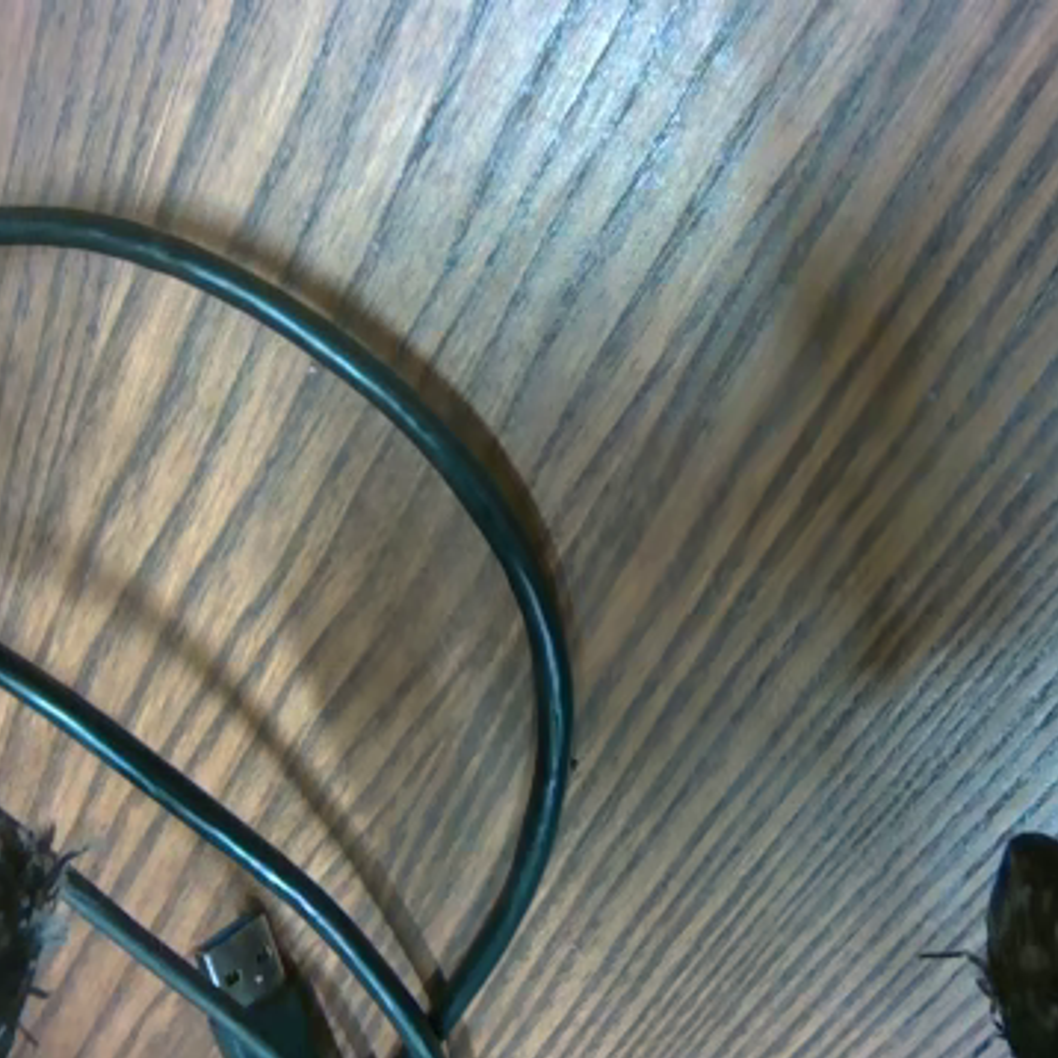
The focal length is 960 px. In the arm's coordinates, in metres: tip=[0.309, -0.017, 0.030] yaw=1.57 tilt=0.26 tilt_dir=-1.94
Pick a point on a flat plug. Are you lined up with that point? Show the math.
Flat plug: at (249, 967)
Where the gripper would land: (602, 687)
Offset right in the picture ≈ -0.060 m
Offset up in the picture ≈ -0.061 m
Picture right, in the arm's axes = (cos(yaw), sin(yaw)) = (cos(1.57), sin(1.57)) = (0.001, 1.000)
Picture up, in the arm's axes = (-sin(yaw), cos(yaw)) = (-1.000, 0.001)
Move = offset right * picture right + offset up * picture up = -0.060 * (0.001, 1.000) + (-0.061) * (-1.000, 0.001) = (0.061, -0.060) m
Goal = tip + move = (0.309, -0.017) + (0.061, -0.060) = (0.370, -0.077) m
Distance to move = sqrt(0.061^2 + (-0.060)^2) = 0.086 m
Lined up (within 0.02 m)? 0.086 >= 0.02, so no
